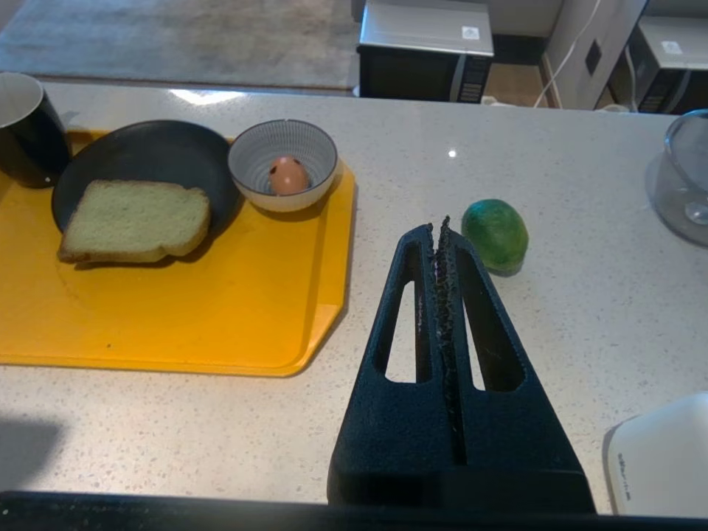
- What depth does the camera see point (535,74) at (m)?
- Around 2.195 m.
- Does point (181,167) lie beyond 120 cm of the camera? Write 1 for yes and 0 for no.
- 0
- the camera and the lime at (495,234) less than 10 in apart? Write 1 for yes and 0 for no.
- 0
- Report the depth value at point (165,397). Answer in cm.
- Depth: 43.8 cm.
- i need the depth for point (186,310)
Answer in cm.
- Roughly 48.4 cm from the viewpoint.
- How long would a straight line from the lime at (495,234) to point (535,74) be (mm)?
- Straight line: 2066 mm.
